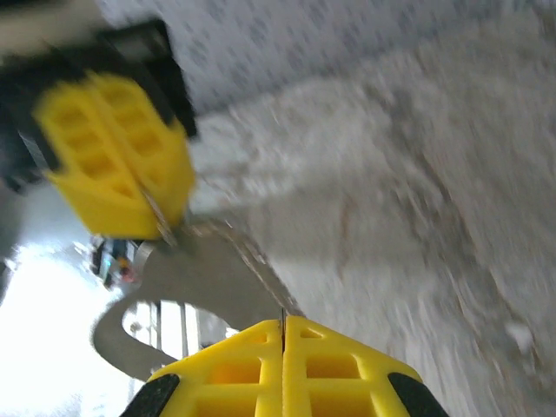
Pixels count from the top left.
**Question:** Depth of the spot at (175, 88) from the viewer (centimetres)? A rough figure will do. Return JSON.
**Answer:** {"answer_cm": 18}

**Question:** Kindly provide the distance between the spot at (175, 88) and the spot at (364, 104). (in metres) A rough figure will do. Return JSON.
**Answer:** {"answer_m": 0.44}

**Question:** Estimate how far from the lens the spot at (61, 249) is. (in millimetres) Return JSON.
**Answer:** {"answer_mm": 502}

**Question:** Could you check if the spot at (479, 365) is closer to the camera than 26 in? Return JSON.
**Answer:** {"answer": true}

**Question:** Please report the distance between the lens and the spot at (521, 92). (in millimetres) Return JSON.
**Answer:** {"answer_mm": 489}

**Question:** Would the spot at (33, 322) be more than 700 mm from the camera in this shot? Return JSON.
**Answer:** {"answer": false}

